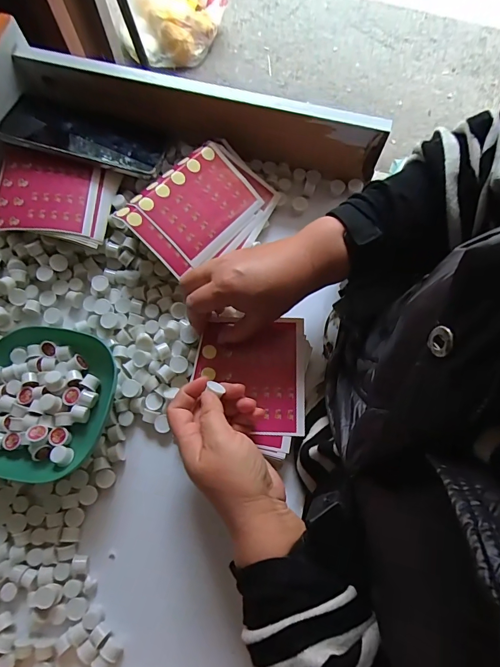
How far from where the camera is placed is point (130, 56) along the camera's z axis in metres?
1.182

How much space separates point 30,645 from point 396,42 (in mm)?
1739

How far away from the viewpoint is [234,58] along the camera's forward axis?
4.044 ft

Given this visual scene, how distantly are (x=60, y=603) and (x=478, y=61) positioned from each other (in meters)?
1.769

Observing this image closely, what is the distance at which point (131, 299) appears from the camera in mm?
402

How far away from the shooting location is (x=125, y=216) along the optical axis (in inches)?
14.70

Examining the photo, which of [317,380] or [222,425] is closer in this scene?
[222,425]

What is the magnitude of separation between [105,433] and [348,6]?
159.9 cm

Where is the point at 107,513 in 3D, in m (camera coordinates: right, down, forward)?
(-0.134, 0.170, 0.344)

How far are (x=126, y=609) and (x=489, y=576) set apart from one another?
32.6cm

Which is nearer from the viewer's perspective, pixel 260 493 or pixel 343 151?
pixel 260 493

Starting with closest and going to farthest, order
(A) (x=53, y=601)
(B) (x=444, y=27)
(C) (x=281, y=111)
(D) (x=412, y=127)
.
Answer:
1. (A) (x=53, y=601)
2. (C) (x=281, y=111)
3. (D) (x=412, y=127)
4. (B) (x=444, y=27)

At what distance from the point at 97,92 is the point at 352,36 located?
4.070 feet

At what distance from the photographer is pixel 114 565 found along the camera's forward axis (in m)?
0.332

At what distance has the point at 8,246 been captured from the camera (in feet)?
1.315

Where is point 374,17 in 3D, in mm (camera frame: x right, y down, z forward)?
(414, -1046, 1335)

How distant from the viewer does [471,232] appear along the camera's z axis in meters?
0.302

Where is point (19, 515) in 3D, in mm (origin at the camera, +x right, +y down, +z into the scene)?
(-213, 169, 337)

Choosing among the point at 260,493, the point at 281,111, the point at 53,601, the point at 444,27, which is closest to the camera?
the point at 260,493

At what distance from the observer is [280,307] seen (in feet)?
1.102

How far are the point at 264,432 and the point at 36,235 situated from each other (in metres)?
0.303

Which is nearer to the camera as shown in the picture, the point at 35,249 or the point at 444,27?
the point at 35,249

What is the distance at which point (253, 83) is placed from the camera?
3.995 feet
